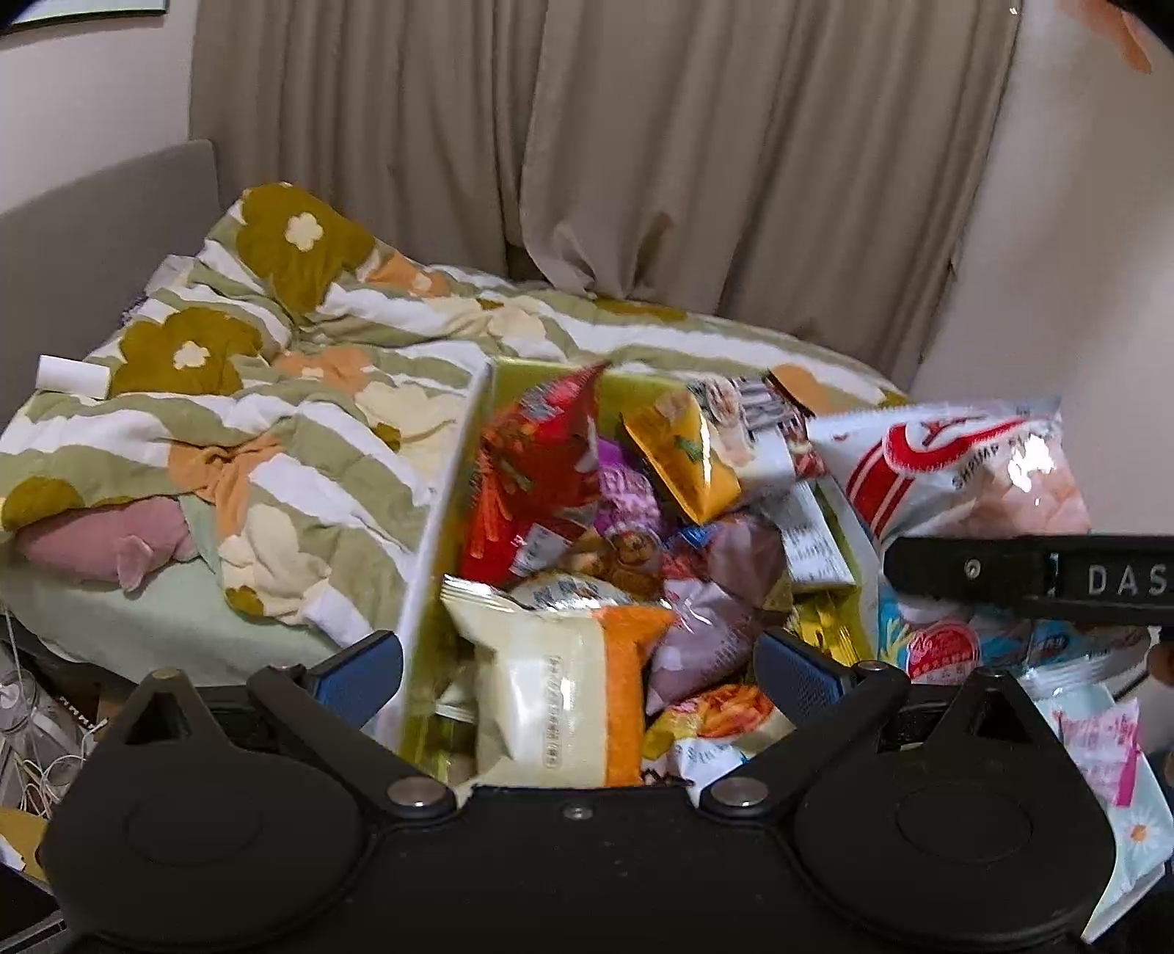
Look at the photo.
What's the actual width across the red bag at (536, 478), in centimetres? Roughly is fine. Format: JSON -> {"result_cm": 6}
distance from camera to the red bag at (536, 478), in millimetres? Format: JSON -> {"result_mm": 254}
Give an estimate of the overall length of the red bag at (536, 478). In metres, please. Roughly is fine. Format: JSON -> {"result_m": 0.10}
